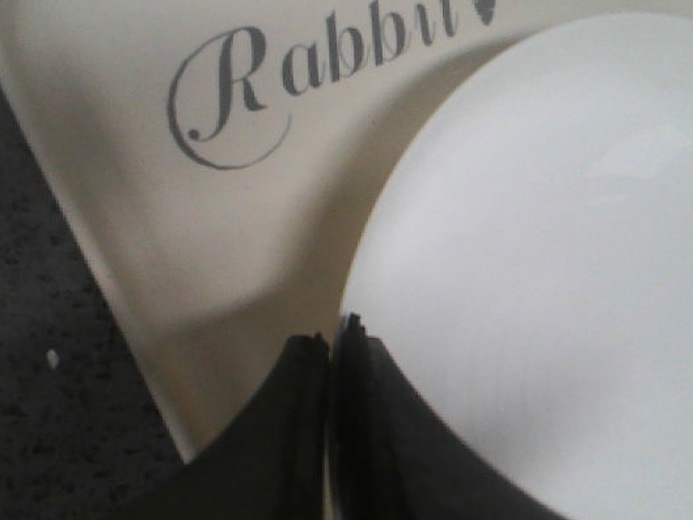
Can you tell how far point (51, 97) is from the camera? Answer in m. Maybe 0.136 metres.
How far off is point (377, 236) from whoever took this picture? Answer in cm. Estimated at 15.8 centimetres.
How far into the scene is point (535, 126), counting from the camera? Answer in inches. I'd say 6.8 inches.
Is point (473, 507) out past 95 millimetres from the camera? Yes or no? no
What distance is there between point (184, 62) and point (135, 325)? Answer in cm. I get 6.3 centimetres.
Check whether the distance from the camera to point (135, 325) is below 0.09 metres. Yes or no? no
